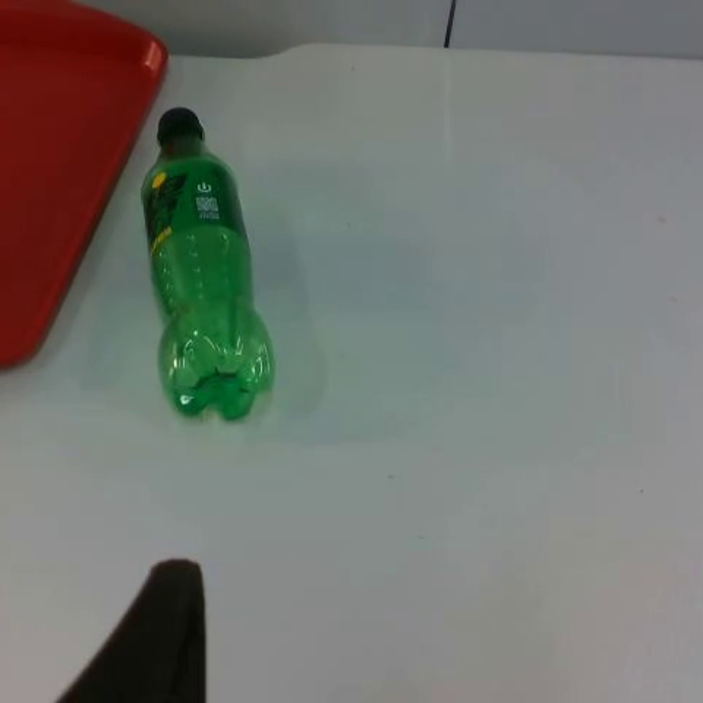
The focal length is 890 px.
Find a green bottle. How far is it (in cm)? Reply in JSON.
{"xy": [217, 358], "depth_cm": 45.7}
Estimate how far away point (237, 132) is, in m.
0.658
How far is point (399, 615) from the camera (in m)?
0.413
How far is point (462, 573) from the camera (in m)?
0.427
